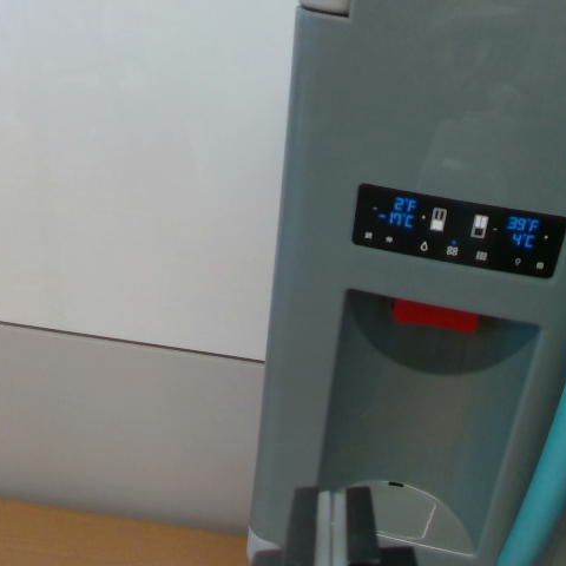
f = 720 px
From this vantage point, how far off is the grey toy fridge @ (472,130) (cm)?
About 27.1 cm from the camera.
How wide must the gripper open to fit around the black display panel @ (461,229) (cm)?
2.5 cm wide.
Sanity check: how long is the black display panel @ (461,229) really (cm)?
I'd guess 8.2 cm.
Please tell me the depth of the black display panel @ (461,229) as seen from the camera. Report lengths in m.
Approximately 0.289 m.
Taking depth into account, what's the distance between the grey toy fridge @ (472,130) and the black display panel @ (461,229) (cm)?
4.0 cm
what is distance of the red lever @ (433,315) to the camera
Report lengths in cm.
The depth is 32.4 cm.
